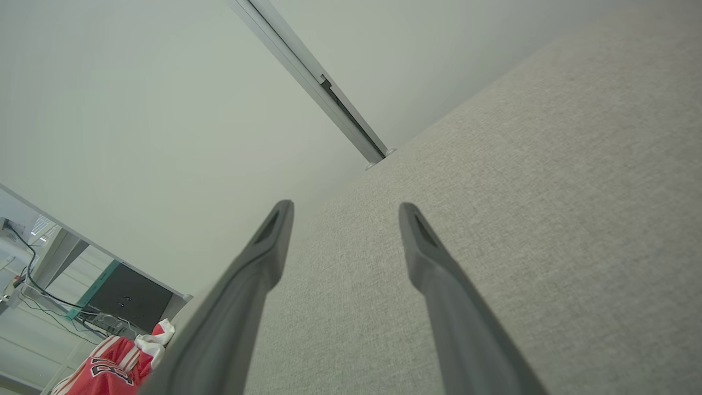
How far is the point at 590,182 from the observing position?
182mm

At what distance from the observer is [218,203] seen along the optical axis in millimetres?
847

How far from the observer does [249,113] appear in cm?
68.6

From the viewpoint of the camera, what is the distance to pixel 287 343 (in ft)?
0.889

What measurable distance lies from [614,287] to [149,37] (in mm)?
859

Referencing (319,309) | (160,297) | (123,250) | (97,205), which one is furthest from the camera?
(160,297)

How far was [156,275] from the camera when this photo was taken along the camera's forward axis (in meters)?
1.060

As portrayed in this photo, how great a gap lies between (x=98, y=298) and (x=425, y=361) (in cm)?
235.2

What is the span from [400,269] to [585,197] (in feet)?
0.479

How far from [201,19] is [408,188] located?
0.601 meters

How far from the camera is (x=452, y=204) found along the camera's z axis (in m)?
0.253

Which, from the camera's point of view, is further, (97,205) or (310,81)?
(97,205)

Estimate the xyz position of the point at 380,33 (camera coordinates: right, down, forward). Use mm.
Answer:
(65, -349, 577)

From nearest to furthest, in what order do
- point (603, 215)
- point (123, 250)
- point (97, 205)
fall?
1. point (603, 215)
2. point (97, 205)
3. point (123, 250)

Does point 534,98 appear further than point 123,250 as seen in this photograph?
No

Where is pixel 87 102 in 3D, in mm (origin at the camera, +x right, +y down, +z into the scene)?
(-697, -242, 682)

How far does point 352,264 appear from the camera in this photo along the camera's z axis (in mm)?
288

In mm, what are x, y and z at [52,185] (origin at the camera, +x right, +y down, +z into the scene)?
(-977, -27, 835)

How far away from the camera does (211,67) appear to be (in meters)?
0.627

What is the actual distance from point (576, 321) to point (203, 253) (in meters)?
1.082

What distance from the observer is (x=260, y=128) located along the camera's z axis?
70.7 centimetres

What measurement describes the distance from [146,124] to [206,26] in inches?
12.72

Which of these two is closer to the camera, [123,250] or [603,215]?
[603,215]
